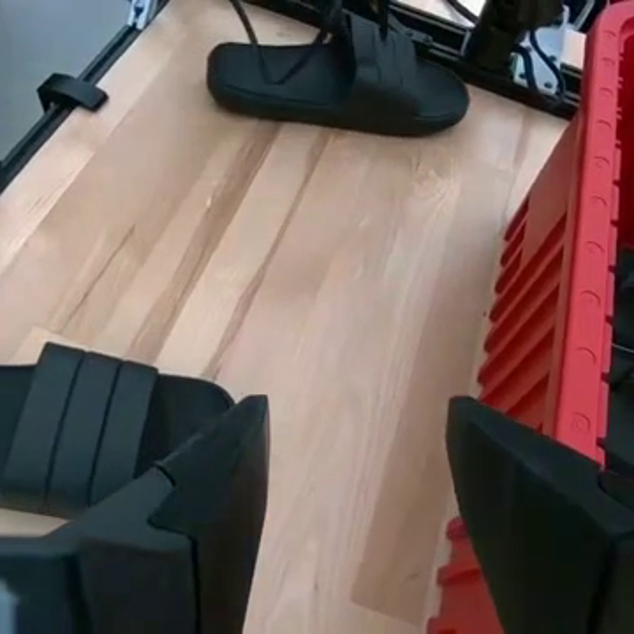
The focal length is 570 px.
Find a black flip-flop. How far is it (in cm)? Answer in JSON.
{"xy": [353, 81], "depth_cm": 54.0}
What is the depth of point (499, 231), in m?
0.547
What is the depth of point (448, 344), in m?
0.476
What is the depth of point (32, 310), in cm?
43.3
